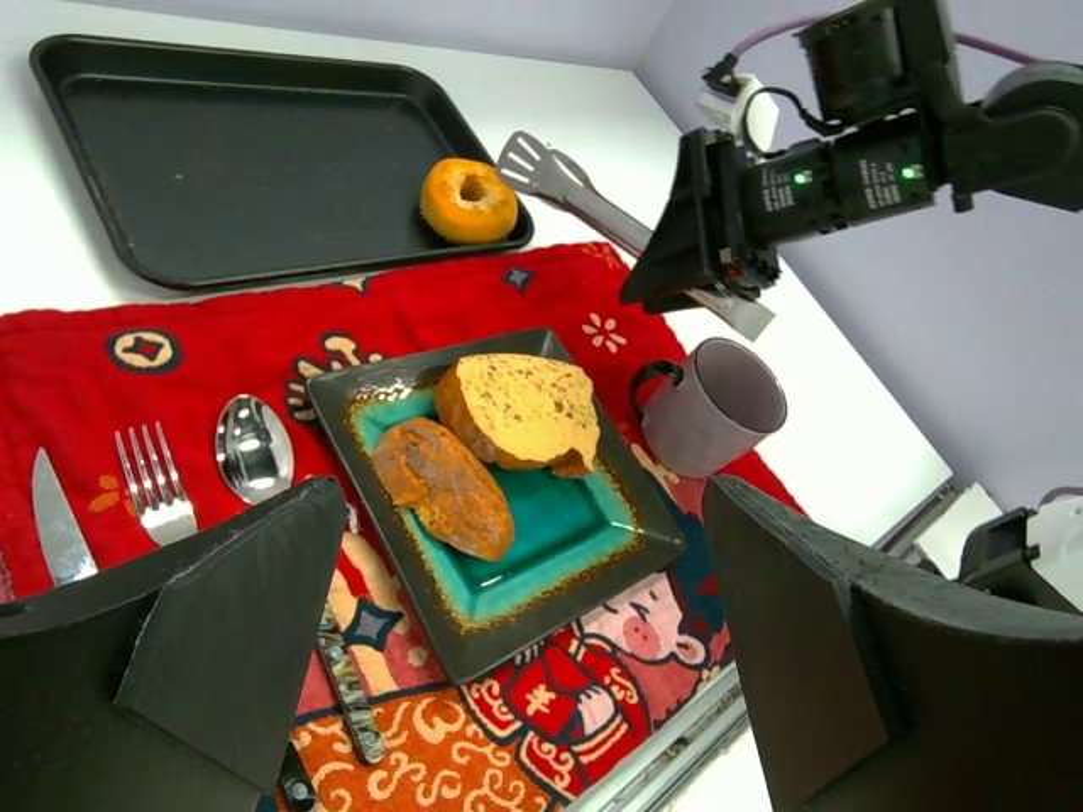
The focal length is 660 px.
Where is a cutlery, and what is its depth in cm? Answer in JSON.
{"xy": [254, 449], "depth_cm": 37.1}
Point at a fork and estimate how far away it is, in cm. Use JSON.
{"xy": [163, 506], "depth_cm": 34.5}
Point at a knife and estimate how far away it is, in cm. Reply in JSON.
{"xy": [70, 559], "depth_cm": 31.3}
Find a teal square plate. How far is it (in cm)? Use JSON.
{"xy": [599, 532], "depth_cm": 46.2}
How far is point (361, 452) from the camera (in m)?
0.41
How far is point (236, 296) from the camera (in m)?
0.43
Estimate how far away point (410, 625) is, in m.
0.37
